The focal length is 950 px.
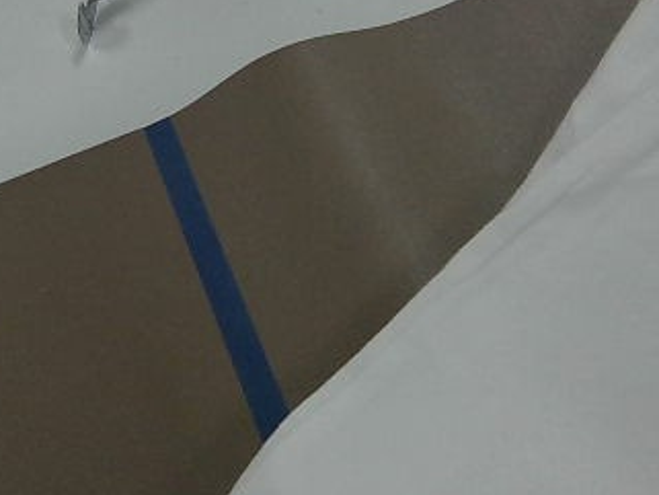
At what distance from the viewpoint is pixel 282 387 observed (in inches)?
11.04

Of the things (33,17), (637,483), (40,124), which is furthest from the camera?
(33,17)

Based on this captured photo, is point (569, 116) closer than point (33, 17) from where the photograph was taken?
Yes

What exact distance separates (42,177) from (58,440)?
9.5cm

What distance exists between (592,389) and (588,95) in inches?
3.66

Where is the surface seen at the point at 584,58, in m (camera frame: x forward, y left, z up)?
(0.325, -0.083, 0.062)

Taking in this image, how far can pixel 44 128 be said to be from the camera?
0.46 m

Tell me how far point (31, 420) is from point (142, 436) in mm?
36

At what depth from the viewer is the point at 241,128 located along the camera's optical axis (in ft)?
1.06

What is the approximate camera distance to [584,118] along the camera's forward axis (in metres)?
0.30

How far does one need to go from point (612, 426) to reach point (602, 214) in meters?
0.06

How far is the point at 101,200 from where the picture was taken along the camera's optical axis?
316mm

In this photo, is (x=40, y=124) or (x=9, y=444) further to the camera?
(x=40, y=124)

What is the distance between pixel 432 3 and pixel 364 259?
0.22 metres

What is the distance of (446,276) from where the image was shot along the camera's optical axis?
28.0 centimetres

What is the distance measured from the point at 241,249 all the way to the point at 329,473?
3.04 inches

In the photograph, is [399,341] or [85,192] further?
[85,192]

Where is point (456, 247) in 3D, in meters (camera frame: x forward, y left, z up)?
(0.296, -0.038, 0.000)

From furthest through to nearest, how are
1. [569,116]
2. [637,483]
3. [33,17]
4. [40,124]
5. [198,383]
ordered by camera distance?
[33,17] → [40,124] → [569,116] → [198,383] → [637,483]

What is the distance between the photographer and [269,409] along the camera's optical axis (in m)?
0.28

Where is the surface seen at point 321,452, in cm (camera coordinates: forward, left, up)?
(26.2, 0.3, -5.5)

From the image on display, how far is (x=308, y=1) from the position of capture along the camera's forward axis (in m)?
0.48

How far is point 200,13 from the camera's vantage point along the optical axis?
489 mm
